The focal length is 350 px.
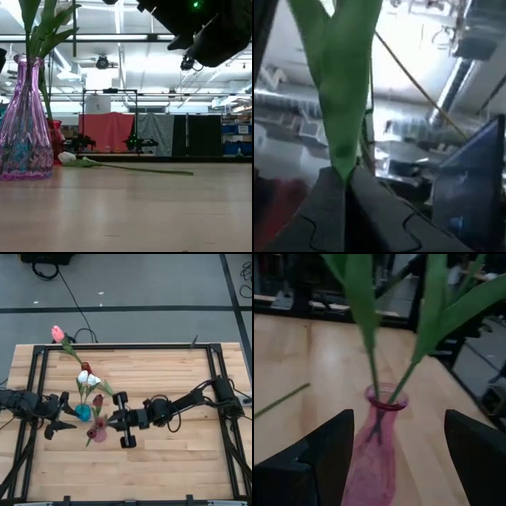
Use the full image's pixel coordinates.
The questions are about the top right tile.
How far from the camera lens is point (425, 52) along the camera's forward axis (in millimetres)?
3519

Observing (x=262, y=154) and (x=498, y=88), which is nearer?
(x=498, y=88)

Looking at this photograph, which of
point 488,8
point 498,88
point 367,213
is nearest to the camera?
point 367,213

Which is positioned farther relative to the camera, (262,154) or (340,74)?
(262,154)

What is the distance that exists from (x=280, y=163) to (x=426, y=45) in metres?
2.958

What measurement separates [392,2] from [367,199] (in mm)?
2979

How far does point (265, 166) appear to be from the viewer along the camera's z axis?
5.147 meters

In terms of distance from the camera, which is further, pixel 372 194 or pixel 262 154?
pixel 262 154

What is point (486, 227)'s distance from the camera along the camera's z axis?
832 mm

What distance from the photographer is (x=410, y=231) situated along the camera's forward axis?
0.225ft

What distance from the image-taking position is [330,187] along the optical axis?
0.088 m

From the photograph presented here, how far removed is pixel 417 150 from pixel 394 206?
4908 mm

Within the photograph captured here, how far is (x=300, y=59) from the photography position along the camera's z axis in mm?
4237

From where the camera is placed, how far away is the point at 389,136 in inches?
188.62

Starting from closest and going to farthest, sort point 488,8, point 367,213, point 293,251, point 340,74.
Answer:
point 293,251 < point 367,213 < point 340,74 < point 488,8

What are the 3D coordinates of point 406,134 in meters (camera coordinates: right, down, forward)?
(0.321, 0.107, 4.776)

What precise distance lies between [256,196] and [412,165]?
217.8 cm

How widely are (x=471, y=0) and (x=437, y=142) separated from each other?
269.4 centimetres

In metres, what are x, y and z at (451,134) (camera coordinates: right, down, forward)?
(0.869, 0.102, 4.666)

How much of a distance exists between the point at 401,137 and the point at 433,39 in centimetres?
187.0

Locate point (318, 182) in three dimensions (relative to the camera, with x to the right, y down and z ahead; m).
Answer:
(-0.017, 0.015, 0.093)

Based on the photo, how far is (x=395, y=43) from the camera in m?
3.402

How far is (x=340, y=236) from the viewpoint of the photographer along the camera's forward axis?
6.4 centimetres
